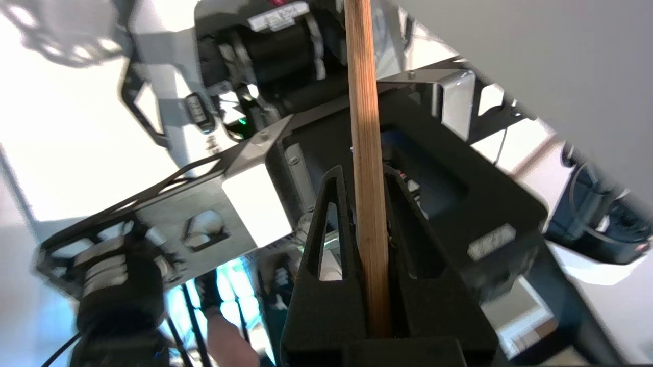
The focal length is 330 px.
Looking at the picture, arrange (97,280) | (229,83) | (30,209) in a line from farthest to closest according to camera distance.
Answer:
(30,209) → (229,83) → (97,280)

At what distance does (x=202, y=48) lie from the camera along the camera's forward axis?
1.835 ft

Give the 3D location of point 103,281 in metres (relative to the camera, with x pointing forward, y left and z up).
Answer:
(0.345, 0.233, -0.096)

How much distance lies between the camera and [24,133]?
2.395 ft

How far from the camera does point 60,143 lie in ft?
2.56

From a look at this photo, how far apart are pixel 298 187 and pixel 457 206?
0.715 ft

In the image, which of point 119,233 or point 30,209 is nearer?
point 119,233

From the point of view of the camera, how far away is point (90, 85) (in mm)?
716

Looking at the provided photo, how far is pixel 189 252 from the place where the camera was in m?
0.43

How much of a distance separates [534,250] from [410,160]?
167 millimetres

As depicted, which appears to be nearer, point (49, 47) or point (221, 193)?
point (221, 193)

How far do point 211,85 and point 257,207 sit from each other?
1.018 ft

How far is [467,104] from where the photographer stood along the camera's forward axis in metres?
0.45

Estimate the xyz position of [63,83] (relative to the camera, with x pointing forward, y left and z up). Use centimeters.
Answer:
(69.1, 55.1, 22.3)

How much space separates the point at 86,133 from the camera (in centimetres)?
79.0

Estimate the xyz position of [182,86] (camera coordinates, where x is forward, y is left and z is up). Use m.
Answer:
(0.555, 0.239, 0.174)

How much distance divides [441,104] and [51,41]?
72.8 centimetres

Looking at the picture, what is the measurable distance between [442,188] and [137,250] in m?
0.35

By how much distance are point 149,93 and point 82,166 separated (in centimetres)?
44.1

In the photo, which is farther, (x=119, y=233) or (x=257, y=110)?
(x=257, y=110)

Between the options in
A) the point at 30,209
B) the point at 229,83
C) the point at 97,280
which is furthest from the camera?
the point at 30,209

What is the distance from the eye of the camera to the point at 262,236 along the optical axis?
1.510 ft

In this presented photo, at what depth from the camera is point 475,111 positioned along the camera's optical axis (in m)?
0.47
